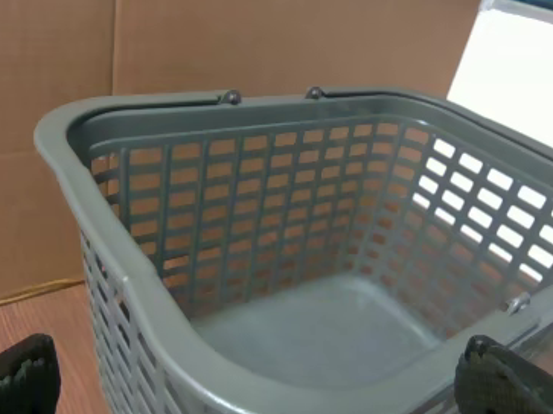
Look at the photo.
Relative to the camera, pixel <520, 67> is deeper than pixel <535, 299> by 51.3 cm.
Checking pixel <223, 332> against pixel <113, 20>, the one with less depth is pixel <113, 20>.
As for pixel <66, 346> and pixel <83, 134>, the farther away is pixel <66, 346>.
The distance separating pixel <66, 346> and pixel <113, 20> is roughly 32.6 cm.
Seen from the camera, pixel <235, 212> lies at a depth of 47.7 cm.
